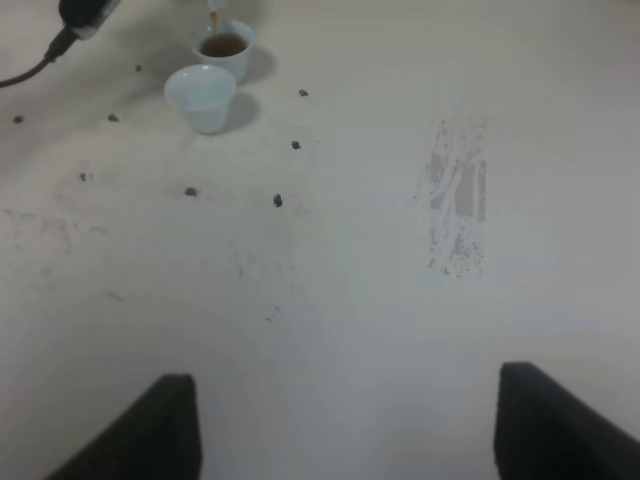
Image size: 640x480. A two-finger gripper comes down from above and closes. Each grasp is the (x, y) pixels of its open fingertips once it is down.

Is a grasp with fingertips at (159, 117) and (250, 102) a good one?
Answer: Yes

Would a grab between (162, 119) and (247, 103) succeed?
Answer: Yes

